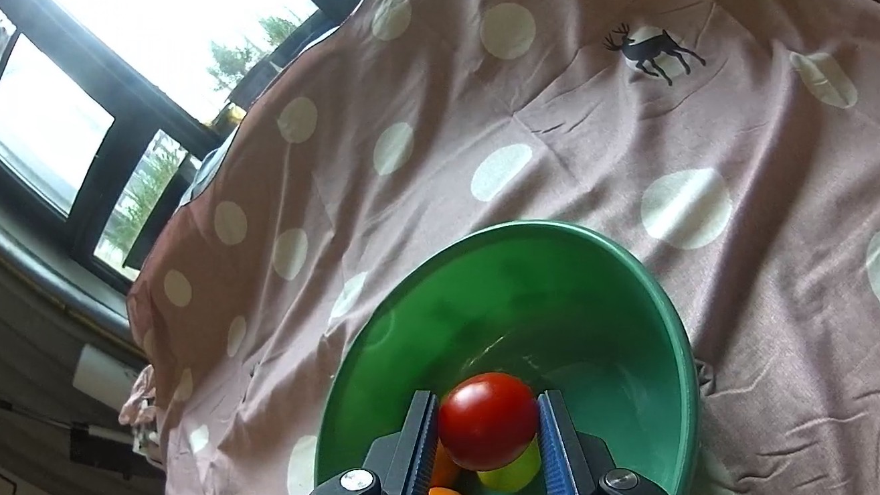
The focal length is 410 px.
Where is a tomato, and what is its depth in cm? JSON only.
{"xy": [488, 418], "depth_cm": 11.4}
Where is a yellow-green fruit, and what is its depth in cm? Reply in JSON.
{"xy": [522, 473], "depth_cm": 19.8}
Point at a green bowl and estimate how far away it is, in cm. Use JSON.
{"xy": [548, 304], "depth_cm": 24.8}
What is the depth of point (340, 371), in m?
0.239
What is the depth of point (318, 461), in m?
0.211
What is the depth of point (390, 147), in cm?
47.8
